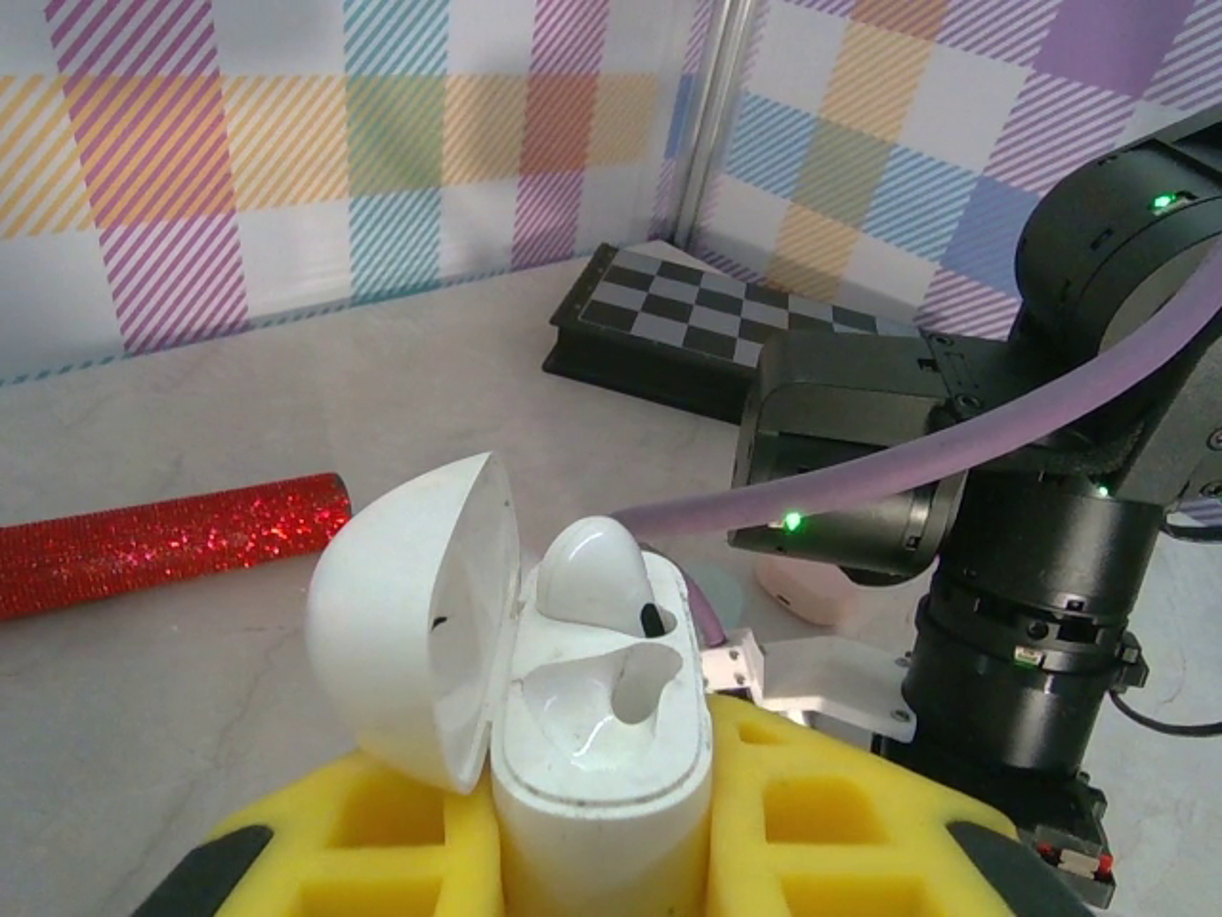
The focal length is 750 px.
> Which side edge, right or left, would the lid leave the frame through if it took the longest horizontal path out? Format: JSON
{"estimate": "right"}
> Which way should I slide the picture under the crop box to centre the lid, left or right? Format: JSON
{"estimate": "right"}
